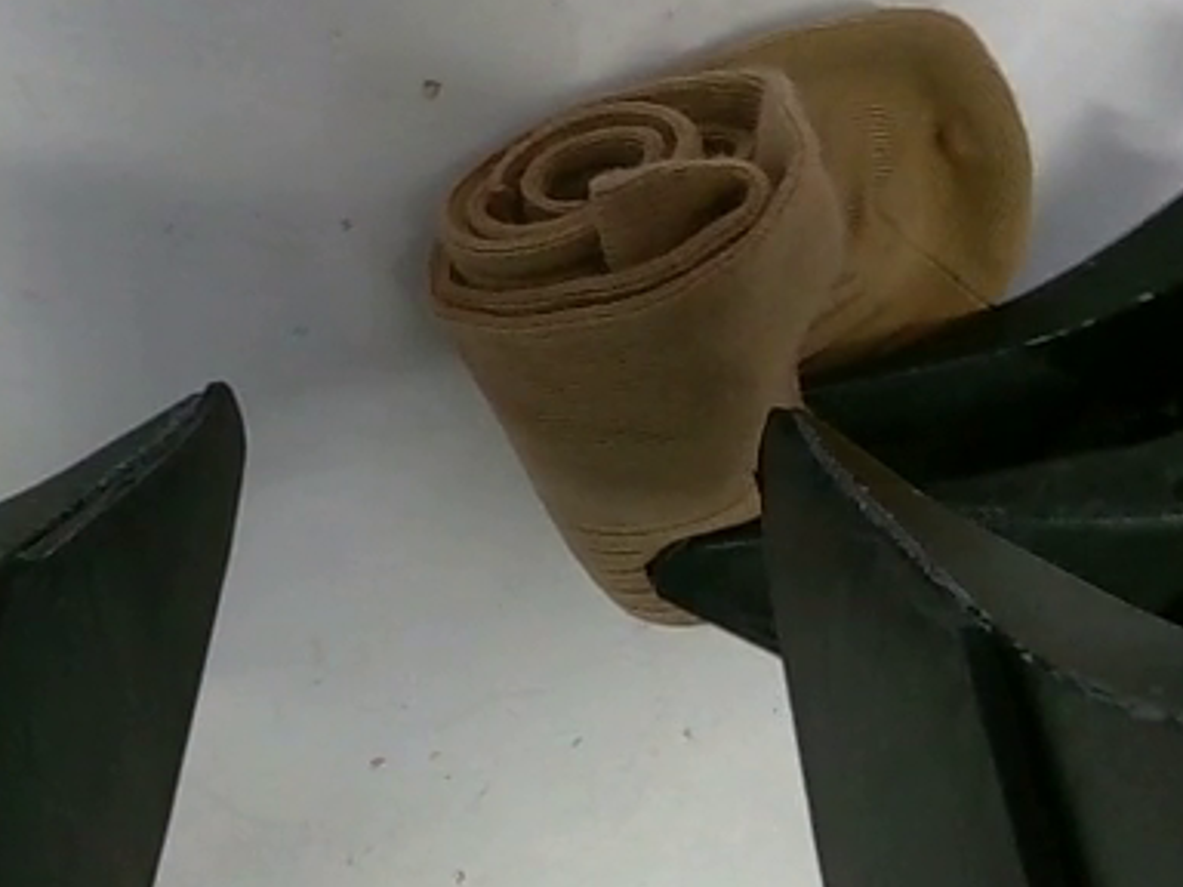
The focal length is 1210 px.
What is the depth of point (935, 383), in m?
0.201
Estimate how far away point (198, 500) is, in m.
0.132
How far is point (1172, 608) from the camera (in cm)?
17.8
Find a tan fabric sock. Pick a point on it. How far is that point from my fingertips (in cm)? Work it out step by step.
Where the fingertips would meet: at (498, 428), depth ≈ 14.9 cm
Tan fabric sock: at (731, 223), depth ≈ 15.6 cm
Forward = object depth - fingertip depth = 15.6 - 14.9 = 0.7 cm
Right of the fingertips ≈ 3.0 cm
Down from the fingertips ≈ -2.6 cm
Distance = √(forward² + right² + down²) = √(0.7² + 3.0² + (-2.6)²) = 4.0 cm
